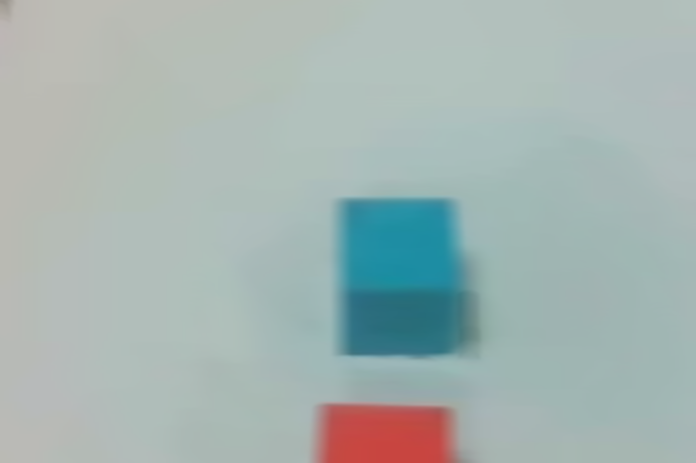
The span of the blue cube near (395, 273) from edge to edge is 4.1 centimetres.
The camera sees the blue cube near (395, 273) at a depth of 41.6 centimetres.
